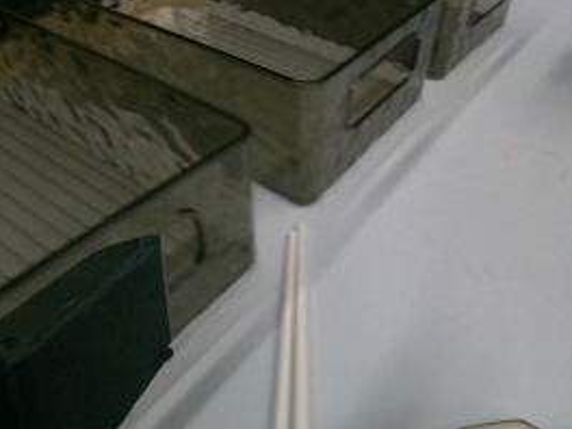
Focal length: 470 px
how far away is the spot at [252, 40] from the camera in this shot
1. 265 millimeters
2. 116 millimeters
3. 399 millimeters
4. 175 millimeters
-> 3.
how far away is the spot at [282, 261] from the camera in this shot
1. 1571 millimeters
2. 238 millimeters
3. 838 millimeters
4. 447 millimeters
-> 2.
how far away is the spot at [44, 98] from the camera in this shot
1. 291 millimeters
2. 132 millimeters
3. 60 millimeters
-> 1.
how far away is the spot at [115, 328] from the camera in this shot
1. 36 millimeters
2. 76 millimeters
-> 2.
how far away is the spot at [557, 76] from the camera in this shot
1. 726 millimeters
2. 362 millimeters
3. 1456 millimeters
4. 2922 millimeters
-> 2.
